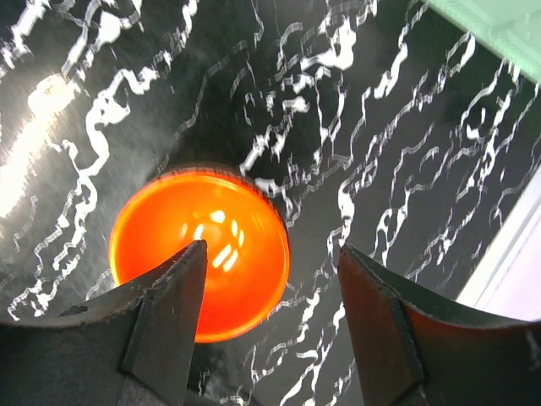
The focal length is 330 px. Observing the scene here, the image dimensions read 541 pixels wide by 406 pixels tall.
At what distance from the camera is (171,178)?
19.5 centimetres

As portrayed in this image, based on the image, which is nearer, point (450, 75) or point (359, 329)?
point (359, 329)

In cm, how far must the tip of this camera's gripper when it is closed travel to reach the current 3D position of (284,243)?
5.7

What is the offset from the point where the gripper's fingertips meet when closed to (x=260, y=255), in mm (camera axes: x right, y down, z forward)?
(-7, 14, 79)

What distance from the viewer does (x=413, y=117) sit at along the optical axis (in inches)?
12.46

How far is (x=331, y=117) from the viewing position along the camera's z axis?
11.77 inches

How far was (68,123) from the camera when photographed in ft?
0.835

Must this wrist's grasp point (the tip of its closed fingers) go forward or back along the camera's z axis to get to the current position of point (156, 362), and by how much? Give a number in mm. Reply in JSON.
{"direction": "back", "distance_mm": 62}

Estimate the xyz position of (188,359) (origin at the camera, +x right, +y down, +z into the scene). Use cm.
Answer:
(-3.1, 5.5, 11.8)

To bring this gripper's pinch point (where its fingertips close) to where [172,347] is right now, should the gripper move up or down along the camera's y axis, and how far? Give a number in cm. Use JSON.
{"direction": "down", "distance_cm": 2.4}

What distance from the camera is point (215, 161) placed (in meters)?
0.284

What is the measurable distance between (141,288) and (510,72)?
396 mm

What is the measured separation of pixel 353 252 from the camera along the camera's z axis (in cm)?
12.8

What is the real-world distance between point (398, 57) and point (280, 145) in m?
0.137

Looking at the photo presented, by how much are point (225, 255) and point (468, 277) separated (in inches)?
11.36

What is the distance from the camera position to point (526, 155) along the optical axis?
353 millimetres

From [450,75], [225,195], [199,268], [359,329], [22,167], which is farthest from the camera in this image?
[450,75]

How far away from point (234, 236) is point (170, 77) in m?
0.139

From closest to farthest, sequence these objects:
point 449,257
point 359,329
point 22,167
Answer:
point 359,329
point 22,167
point 449,257

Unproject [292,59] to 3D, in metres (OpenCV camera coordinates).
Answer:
(0.016, -0.125, 0.282)

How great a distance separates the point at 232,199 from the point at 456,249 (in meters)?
0.269

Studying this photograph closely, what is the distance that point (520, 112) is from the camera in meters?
0.342

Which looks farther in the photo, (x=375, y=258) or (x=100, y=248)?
(x=375, y=258)

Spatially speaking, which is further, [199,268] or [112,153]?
[112,153]

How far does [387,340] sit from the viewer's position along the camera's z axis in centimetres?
8.4

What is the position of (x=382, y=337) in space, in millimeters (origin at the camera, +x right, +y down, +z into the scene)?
(29, 35, 88)

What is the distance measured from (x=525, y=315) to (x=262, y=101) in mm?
400
